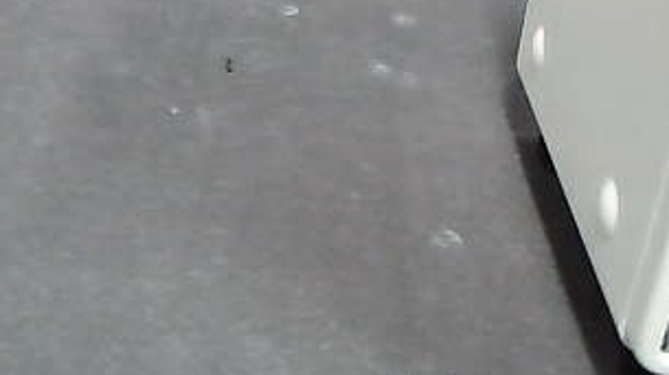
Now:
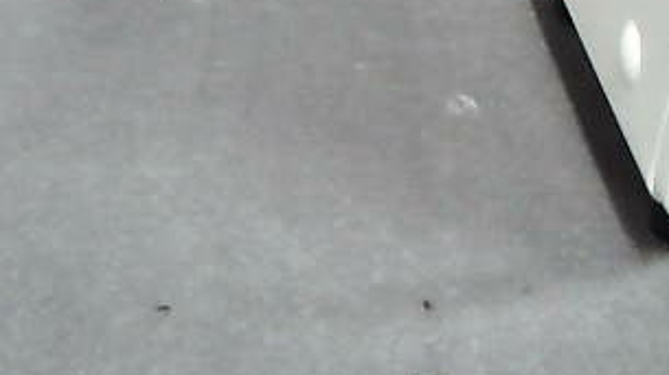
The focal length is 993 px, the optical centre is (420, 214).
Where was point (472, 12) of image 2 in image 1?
[461, 150]
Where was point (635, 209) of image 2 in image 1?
[605, 352]
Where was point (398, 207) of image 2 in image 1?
[382, 334]
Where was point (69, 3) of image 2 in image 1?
[80, 115]
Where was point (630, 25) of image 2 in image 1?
[609, 182]
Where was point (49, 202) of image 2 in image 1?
[49, 308]
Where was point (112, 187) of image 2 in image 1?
[111, 297]
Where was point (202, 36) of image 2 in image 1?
[205, 155]
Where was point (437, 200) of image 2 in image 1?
[420, 330]
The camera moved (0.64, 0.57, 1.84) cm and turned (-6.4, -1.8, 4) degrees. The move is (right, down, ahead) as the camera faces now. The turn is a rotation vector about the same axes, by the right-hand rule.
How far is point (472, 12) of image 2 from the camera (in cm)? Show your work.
In image 1: (461, 150)
Lens distortion: small
Without the rotation = (461, 150) rotated by (6.4, 1.8, -4) degrees = (485, 33)
Shift in y = 33 - 12 = 21 px
Pixels from centre = 33 - 214 = -181 px
Depth = (focal length · move down - pixels from centre · move ahead) / shift = (993 · 0.57 - (-181) · 1.84) / 21 = (566.01 - (-333.04)) / 21 = 899.05 / 21 = 42.8 cm
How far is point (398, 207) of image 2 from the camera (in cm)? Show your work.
In image 1: (382, 334)
Lens distortion: small
Without the rotation = (382, 334) rotated by (6.4, 1.8, -4) degrees = (418, 224)
Shift in x = 418 - 398 = 20 px
Pixels from centre = 418 - 420 = -2 px
Depth = (focal length · move right - pixels from centre · move ahead) / shift = (993 · 0.64 - (-2) · 1.84) / 20 = (635.52 - (-3.68)) / 20 = 639.2 / 20 = 32.0 cm
